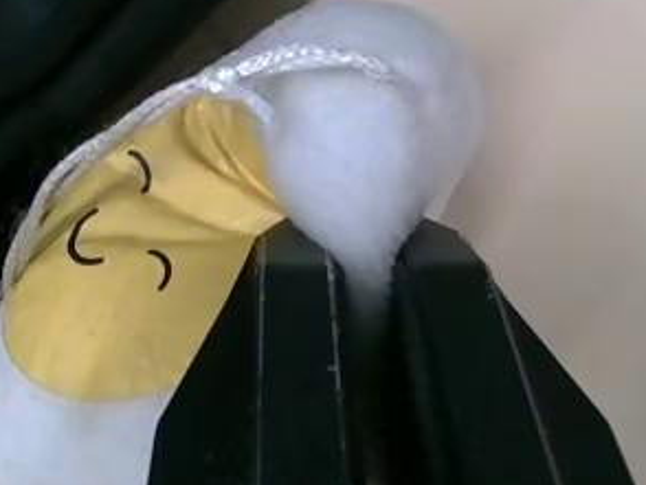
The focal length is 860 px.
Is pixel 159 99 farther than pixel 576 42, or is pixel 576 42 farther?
pixel 576 42

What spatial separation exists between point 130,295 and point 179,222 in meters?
0.01

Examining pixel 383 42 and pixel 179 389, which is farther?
pixel 383 42

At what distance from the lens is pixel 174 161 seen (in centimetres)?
10.6

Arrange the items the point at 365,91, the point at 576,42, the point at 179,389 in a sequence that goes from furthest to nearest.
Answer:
the point at 576,42, the point at 365,91, the point at 179,389

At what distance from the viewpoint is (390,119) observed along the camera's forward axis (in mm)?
89

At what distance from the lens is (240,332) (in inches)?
2.98

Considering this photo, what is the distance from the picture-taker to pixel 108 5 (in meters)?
0.11

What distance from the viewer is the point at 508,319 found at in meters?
0.07

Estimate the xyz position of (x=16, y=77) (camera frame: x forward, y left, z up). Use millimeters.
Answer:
(107, 39, 21)

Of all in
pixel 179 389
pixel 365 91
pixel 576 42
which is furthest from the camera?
pixel 576 42

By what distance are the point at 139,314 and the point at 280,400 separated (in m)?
0.04

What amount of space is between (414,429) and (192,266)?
4.0cm

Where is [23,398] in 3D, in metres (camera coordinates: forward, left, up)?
(0.102, 0.035, -0.018)

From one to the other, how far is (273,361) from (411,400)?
0.037 feet

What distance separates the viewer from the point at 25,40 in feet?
0.35

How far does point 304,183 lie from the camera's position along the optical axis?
91 millimetres

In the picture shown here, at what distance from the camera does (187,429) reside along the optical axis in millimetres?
66

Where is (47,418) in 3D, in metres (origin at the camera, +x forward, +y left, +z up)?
(0.100, 0.032, -0.020)

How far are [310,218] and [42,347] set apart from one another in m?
0.04

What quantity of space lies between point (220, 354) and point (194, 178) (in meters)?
0.04

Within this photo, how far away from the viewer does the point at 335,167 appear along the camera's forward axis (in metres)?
0.09
